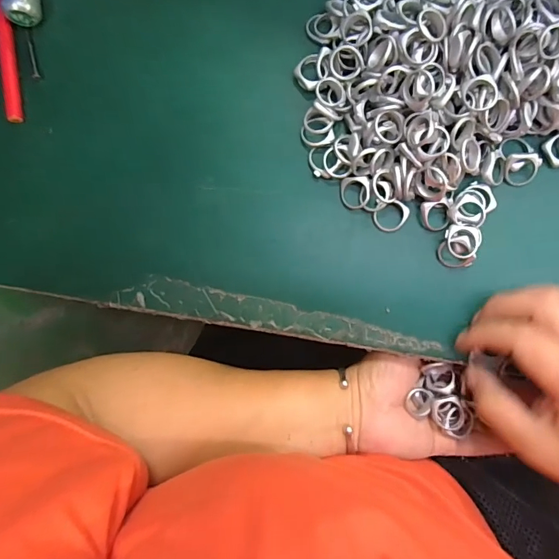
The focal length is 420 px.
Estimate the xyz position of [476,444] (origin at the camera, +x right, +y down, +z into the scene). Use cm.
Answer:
(13.9, 11.5, 29.1)

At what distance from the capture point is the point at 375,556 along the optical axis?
0.198 meters

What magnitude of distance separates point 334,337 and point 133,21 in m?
0.260

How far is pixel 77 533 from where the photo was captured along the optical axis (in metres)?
0.165

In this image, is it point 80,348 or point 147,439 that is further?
point 80,348

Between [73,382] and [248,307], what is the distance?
0.357 feet

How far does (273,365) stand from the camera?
1.688ft

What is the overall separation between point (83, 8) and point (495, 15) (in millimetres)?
278

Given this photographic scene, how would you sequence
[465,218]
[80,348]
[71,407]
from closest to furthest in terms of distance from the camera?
[71,407] < [465,218] < [80,348]

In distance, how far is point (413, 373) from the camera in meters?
0.296

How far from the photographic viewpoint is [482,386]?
9.98 inches

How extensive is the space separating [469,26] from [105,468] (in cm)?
31.4

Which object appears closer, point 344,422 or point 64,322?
point 344,422

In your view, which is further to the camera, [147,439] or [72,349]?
[72,349]

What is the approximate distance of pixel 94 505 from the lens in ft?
0.581

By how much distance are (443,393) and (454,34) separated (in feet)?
0.776

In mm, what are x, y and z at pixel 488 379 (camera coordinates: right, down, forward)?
(130, 61, 253)

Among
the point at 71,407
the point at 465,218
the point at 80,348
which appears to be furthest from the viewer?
the point at 80,348

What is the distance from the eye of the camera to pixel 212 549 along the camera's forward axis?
161mm

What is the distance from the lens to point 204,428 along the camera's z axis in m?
0.262

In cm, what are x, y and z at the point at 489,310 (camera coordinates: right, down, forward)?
(13.2, 1.9, 25.2)

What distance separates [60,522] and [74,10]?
0.310m

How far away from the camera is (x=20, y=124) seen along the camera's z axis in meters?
0.287
